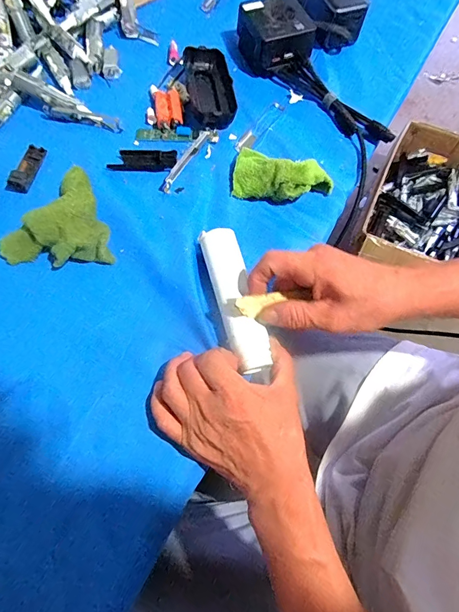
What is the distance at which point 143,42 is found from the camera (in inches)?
18.54

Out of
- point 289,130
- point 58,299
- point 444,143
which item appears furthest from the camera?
point 444,143

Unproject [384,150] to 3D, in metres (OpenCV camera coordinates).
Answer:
(0.532, -0.532, 1.229)

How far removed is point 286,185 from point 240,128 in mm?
116

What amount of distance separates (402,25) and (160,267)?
494mm

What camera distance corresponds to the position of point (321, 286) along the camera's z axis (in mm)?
282

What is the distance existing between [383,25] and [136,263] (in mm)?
484

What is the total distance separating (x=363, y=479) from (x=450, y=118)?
4.676 feet

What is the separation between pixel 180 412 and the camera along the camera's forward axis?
0.933ft

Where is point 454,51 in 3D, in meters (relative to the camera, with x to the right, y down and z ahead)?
(0.861, -0.973, 1.369)

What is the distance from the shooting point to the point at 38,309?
345 millimetres

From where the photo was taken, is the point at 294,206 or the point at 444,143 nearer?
the point at 294,206

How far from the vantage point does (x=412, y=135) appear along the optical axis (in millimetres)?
1037

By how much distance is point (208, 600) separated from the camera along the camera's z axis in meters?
0.373

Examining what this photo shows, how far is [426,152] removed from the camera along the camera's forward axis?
1054 mm

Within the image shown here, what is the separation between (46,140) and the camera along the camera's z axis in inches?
15.99

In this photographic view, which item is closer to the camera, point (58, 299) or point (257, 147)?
point (58, 299)

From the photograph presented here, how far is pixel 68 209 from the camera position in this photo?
332 millimetres

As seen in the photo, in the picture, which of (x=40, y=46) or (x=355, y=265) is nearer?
(x=355, y=265)

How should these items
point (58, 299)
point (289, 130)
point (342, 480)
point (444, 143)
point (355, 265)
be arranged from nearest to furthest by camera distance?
point (355, 265) < point (58, 299) < point (342, 480) < point (289, 130) < point (444, 143)

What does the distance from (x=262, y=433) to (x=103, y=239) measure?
229mm

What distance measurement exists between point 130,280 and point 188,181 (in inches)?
5.23

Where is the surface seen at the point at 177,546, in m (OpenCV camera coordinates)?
(-0.057, 0.265, 0.395)
